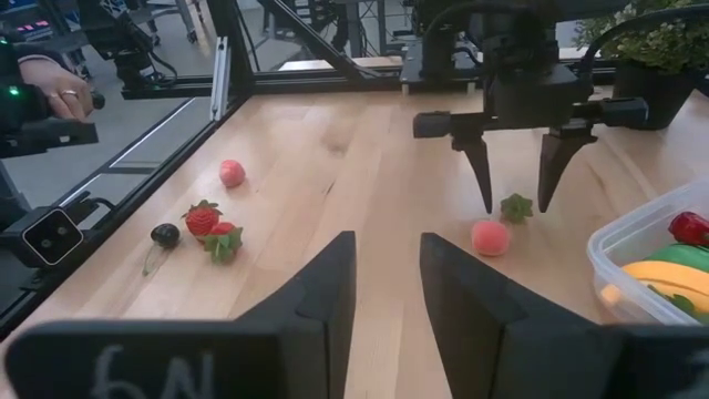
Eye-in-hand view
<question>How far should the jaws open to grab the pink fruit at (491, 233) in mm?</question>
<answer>Approx. 31mm</answer>
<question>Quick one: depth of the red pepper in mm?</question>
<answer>Approx. 263mm</answer>
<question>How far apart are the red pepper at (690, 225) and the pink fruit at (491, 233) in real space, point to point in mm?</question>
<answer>Approx. 140mm</answer>
